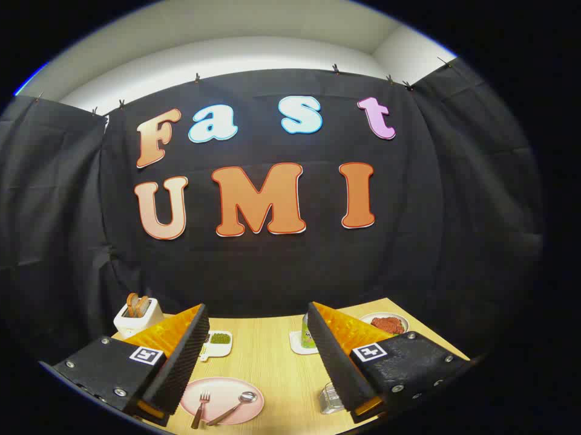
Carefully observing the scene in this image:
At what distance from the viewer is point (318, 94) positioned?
737 mm

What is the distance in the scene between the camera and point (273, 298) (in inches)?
30.29

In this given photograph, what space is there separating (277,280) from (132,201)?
778mm

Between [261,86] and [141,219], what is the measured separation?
0.89m

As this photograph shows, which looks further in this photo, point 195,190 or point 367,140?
point 367,140

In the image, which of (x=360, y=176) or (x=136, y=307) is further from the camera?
(x=360, y=176)

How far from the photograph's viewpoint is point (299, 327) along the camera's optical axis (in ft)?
1.98

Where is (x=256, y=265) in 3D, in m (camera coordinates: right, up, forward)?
(-0.132, -0.219, 0.755)

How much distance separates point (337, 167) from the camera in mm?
762

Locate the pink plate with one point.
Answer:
[222, 389]

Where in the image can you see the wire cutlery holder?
(332,399)

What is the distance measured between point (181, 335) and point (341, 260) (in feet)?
2.51

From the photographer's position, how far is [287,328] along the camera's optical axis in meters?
0.60

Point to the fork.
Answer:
[200,409]

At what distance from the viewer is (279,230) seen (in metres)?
0.75

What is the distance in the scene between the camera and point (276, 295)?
0.77m

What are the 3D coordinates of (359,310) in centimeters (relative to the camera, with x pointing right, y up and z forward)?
(29.7, -41.9, 68.6)

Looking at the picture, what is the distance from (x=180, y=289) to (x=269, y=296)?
1.342 ft

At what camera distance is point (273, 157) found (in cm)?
73.4

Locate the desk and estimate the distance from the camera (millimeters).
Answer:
[265,356], 439 millimeters

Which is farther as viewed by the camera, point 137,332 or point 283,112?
point 283,112
